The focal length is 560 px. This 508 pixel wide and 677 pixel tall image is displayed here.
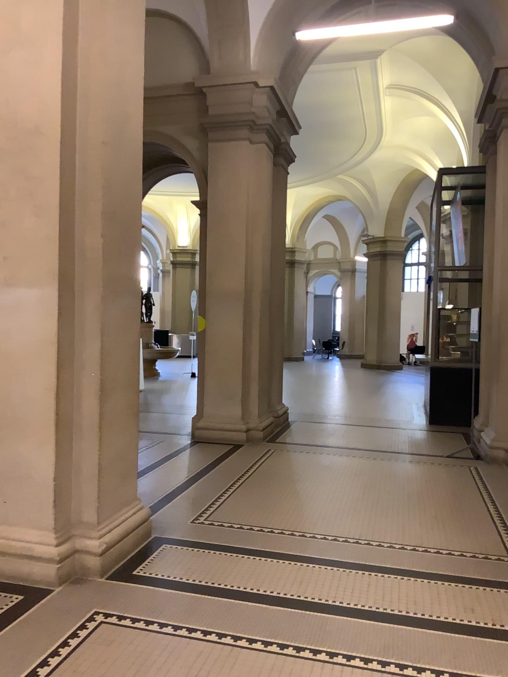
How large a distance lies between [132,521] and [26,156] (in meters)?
2.47

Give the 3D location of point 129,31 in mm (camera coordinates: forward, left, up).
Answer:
(3803, 833, 2025)

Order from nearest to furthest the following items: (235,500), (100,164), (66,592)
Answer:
(66,592) → (100,164) → (235,500)

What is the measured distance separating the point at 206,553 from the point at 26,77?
3224 mm

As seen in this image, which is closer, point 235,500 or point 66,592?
point 66,592

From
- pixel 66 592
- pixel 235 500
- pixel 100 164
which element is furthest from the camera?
pixel 235 500

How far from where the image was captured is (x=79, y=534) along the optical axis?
3.44 meters

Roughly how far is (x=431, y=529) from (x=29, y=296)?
330 centimetres

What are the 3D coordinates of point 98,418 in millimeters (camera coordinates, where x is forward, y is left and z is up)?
(3514, 968, -542)

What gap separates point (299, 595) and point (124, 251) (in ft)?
7.74

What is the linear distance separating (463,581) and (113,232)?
306 cm

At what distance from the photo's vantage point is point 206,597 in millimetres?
3174

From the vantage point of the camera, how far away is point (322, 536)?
13.4ft

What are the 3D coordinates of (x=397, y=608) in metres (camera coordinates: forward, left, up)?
(3.11, -0.80, -1.53)

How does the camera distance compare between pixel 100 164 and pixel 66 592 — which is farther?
pixel 100 164

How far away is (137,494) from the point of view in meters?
4.77

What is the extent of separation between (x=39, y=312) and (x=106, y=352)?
0.46 metres

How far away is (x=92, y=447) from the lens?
3484mm

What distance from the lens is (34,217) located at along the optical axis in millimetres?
3404

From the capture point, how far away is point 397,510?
4.62 meters

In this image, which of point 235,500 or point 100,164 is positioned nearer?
point 100,164

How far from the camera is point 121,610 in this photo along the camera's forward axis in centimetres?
301

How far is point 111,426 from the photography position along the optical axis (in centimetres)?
365
